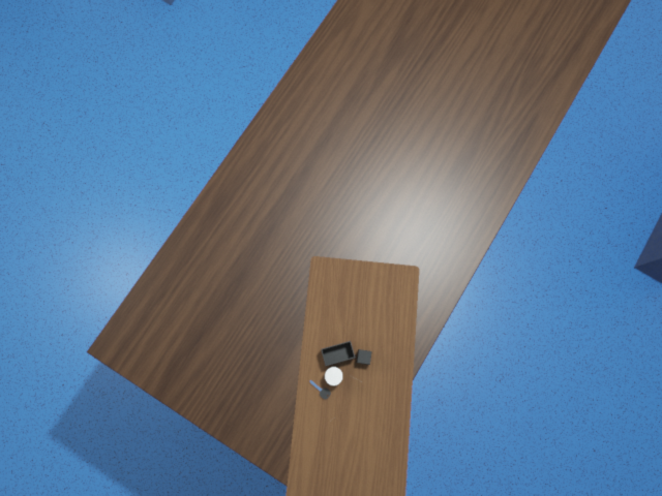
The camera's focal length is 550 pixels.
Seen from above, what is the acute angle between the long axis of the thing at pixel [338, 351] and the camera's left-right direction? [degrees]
16 degrees.

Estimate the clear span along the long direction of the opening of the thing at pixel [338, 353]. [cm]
6.1 cm.

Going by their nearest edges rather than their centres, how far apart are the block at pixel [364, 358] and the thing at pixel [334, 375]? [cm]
3.8 cm.

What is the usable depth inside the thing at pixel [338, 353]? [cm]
3.3 cm.

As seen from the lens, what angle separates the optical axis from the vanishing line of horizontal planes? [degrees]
77 degrees.

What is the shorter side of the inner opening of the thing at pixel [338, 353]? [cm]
3.3 cm.

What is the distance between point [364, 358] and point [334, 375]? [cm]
7.3 cm.

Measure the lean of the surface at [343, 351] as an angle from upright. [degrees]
89 degrees.

